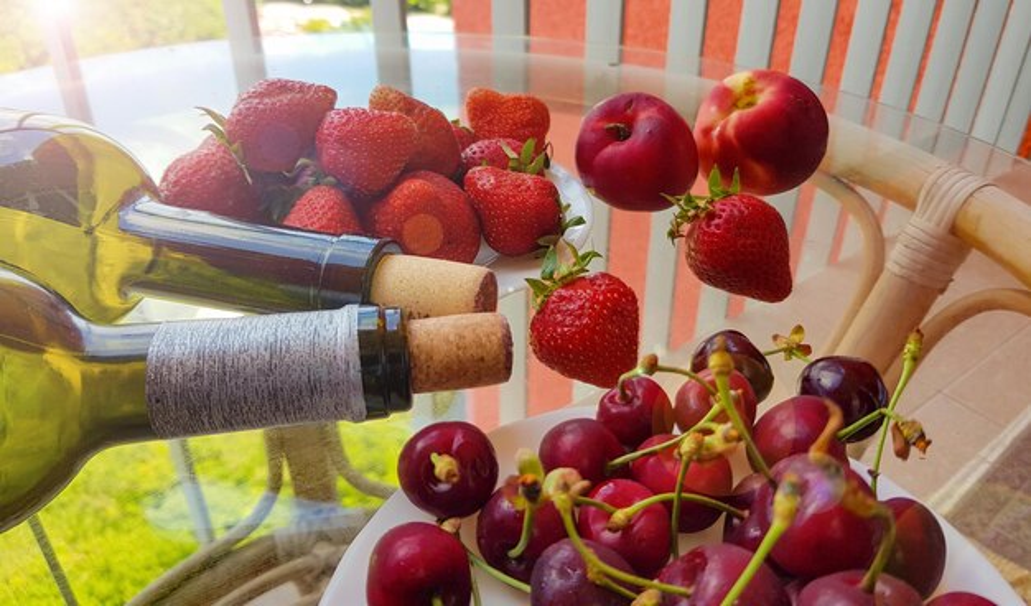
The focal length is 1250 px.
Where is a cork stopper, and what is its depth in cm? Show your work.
Pixel: (433, 287)
Edge pixels: (373, 280), (496, 292)
Size in the image = √((496 - 373)² + (292 - 280)²) = 124 px
Physical size ≈ 3.6 cm
Distance from the camera = focal length × physical size / size in the image = 1250 × 3.6 / 124 = 36.3 cm
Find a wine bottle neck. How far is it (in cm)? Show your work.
Pixel: (247, 262)
Edge pixels: (119, 226), (369, 279)
Size in the image = √((369 - 119)² + (279 - 226)²) = 256 px
Physical size ≈ 7.6 cm
Distance from the camera = focal length × physical size / size in the image = 1250 × 7.6 / 256 = 37.1 cm
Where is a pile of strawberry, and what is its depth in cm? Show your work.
Pixel: (377, 168)
Edge pixels: (177, 158), (555, 188)
Size in the image = √((555 - 177)² + (188 - 158)²) = 379 px
Physical size ≈ 13.0 cm
Distance from the camera = focal length × physical size / size in the image = 1250 × 13.0 / 379 = 42.9 cm
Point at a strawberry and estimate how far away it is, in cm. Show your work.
Pixel: (583, 321)
Edge pixels: (550, 249), (613, 384)
Size in the image = √((613 - 550)² + (384 - 249)²) = 149 px
Physical size ≈ 4.5 cm
Distance from the camera = focal length × physical size / size in the image = 1250 × 4.5 / 149 = 37.8 cm
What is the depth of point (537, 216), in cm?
42.0
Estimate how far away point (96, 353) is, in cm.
30.8
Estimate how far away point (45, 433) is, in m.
0.309
